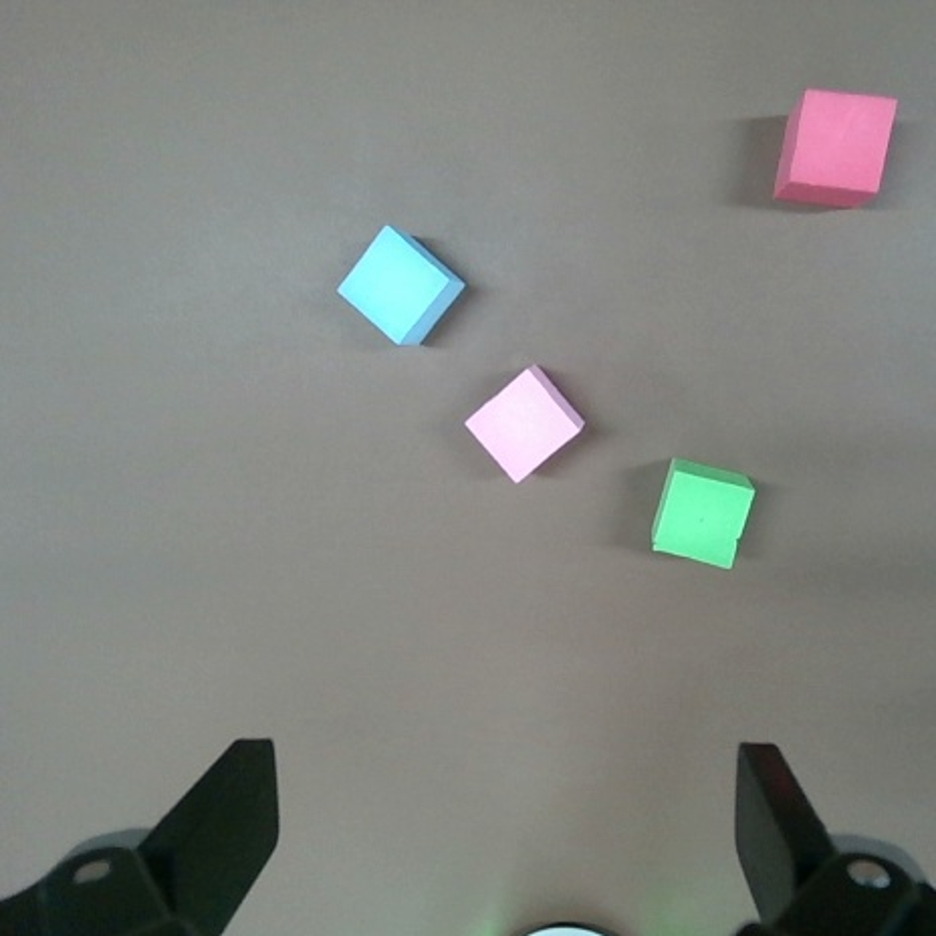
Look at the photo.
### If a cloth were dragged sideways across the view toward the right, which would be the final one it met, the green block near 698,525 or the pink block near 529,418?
the green block

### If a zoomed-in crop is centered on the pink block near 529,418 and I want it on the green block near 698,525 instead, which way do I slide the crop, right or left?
right

